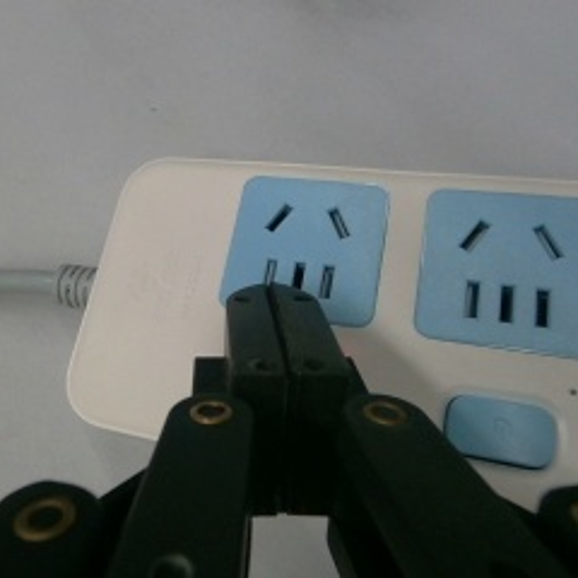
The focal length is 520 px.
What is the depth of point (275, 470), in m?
0.08
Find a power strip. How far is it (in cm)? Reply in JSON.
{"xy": [169, 278], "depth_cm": 12.3}
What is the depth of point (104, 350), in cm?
12.1
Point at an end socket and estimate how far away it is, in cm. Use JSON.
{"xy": [302, 246], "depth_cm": 11.8}
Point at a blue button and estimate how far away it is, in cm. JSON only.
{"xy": [502, 432], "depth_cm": 9.6}
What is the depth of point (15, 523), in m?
0.06
